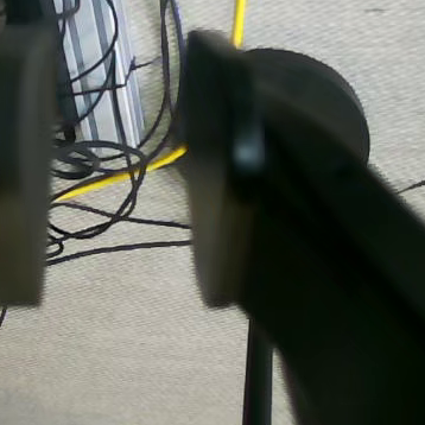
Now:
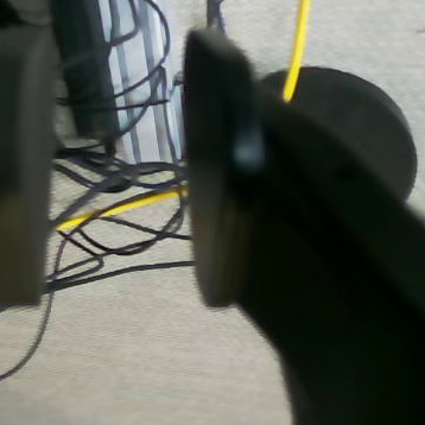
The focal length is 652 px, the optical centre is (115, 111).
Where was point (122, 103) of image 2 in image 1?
[79, 89]
